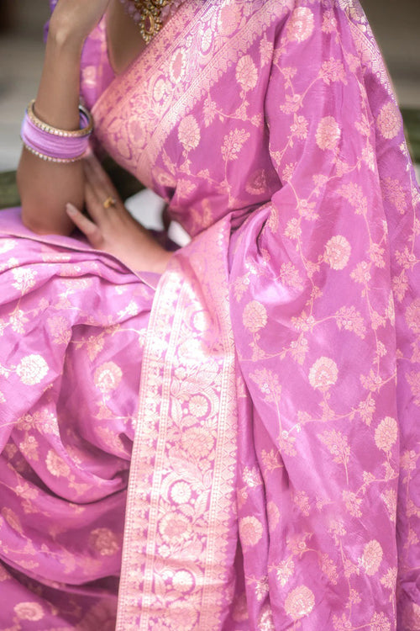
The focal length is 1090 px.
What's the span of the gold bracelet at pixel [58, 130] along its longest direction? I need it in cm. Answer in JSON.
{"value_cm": 6.4}
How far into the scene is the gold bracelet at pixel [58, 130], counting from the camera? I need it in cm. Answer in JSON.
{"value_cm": 109.6}
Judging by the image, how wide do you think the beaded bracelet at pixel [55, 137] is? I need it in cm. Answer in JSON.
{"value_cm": 7.0}
